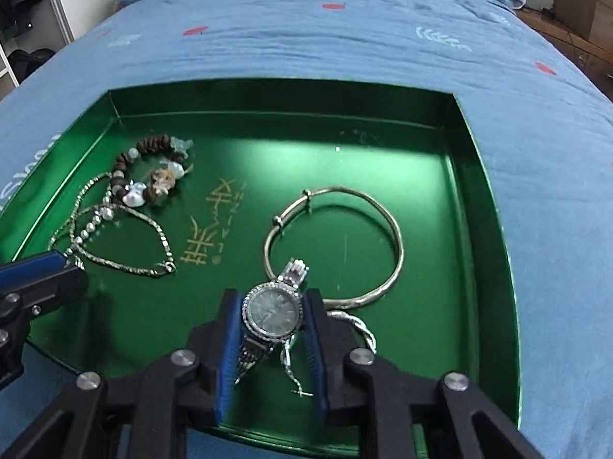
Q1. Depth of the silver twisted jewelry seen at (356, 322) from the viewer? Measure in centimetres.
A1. 12.9cm.

